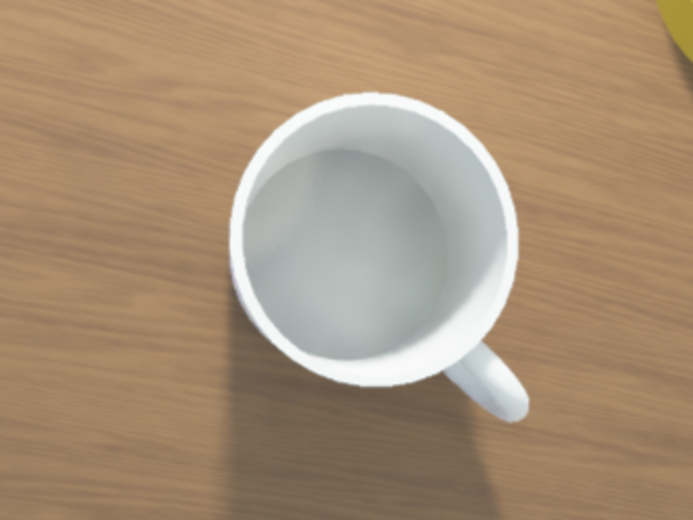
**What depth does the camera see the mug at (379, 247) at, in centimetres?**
33.8

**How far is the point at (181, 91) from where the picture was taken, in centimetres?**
33.6

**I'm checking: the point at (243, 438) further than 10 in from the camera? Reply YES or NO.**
YES.

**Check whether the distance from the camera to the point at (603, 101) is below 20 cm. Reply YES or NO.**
NO.

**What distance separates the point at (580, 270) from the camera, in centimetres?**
35.2

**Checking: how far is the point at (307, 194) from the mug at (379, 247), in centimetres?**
3.3

